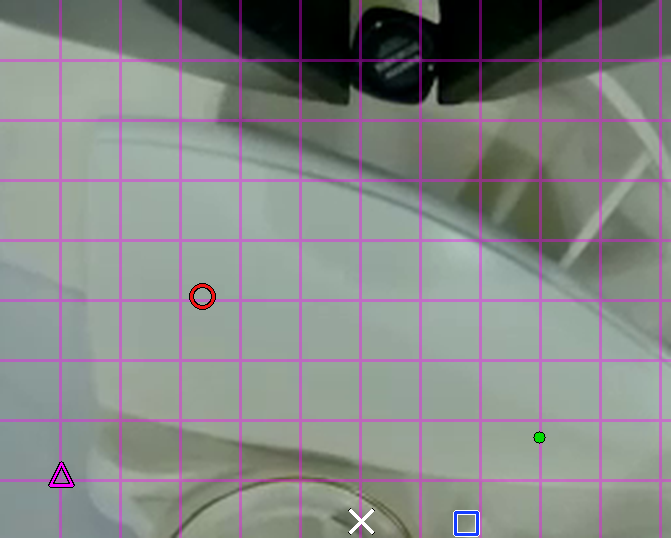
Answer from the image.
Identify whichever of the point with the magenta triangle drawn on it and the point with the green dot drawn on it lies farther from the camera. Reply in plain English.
the point with the green dot drawn on it
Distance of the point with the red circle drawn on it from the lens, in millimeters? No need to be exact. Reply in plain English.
Around 133 millimetres.
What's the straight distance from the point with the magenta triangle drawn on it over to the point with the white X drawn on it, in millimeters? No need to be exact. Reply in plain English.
~138 millimetres
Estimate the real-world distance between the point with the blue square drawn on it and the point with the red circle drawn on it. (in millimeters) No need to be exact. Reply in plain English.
174 millimetres or so.
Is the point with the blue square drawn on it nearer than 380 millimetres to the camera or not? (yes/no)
Yes
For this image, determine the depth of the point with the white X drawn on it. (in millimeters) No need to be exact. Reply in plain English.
157 millimetres from the camera.
